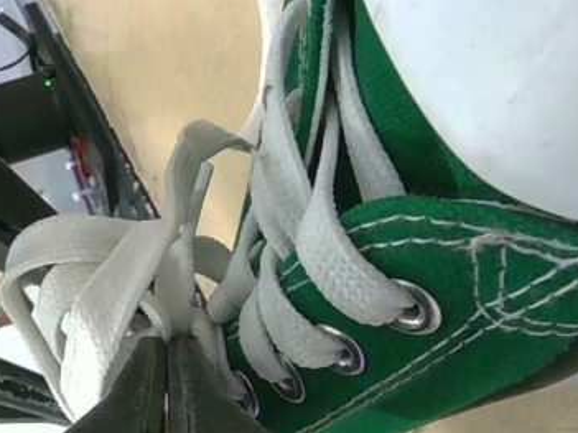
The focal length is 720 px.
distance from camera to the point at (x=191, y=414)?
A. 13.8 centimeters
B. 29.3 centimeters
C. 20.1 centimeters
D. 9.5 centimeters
D.
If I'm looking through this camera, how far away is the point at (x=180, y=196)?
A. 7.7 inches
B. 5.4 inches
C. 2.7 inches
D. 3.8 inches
B.
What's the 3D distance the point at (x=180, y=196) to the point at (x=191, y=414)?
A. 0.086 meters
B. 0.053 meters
B.
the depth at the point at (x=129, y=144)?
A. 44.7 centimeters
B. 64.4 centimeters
A.
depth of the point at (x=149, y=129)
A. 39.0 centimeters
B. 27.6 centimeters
A.
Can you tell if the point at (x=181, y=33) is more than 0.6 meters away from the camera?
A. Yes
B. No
B.
